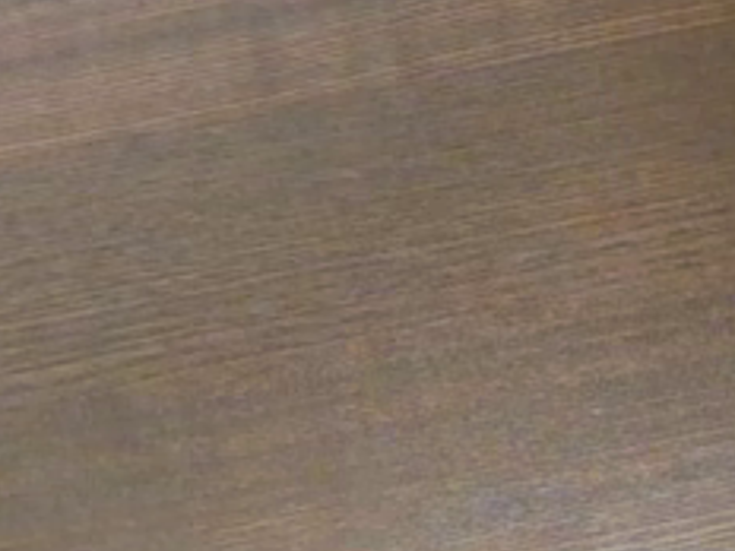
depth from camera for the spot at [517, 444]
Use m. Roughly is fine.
0.41 m
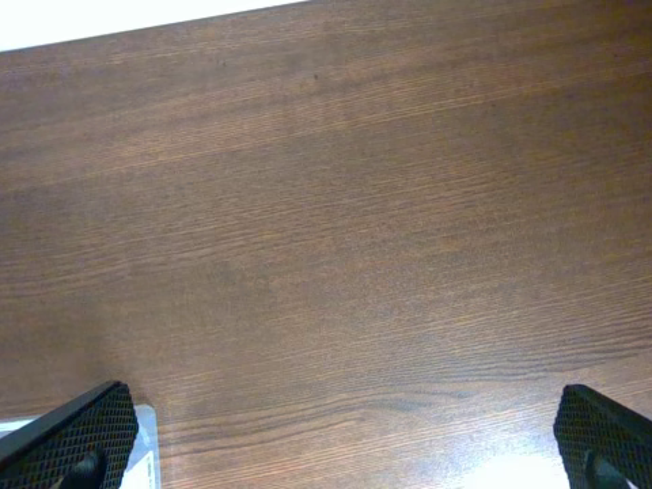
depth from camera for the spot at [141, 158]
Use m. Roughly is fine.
0.44 m
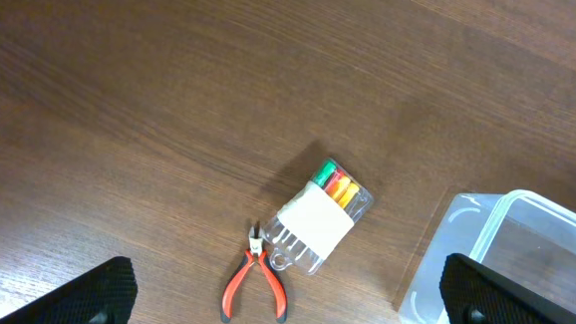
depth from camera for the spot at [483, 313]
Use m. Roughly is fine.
0.08 m
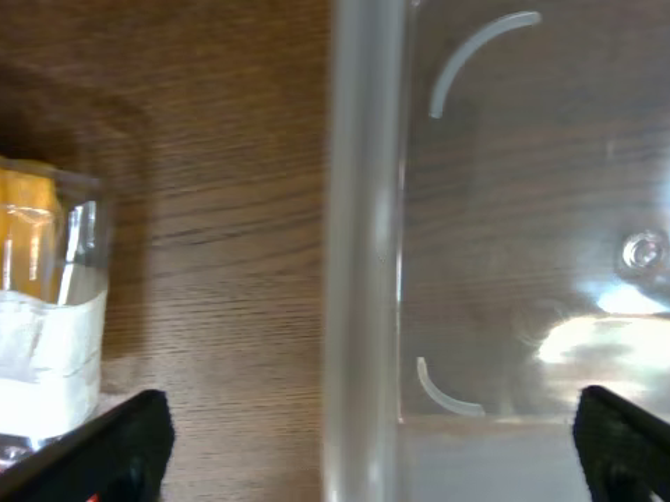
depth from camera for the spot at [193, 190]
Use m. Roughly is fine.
0.15 m
